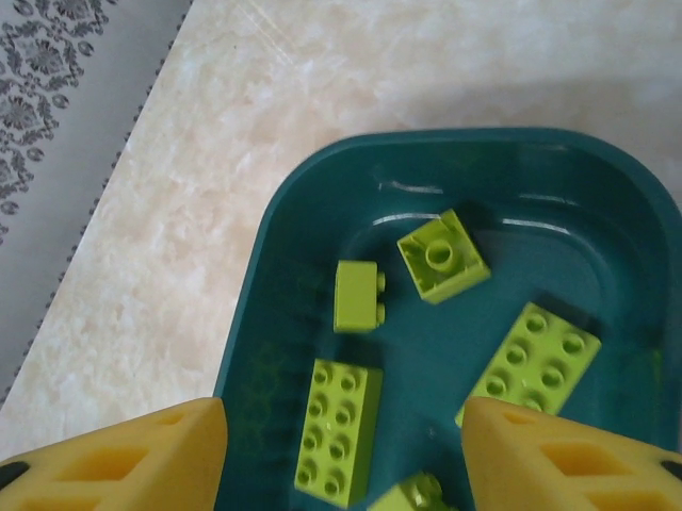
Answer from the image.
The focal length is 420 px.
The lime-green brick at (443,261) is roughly 3.2 centimeters across.
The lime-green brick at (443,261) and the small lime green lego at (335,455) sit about 10.7 centimeters from each other.
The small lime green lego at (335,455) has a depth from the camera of 20.2 centimeters.
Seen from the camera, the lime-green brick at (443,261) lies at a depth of 20.1 centimeters.
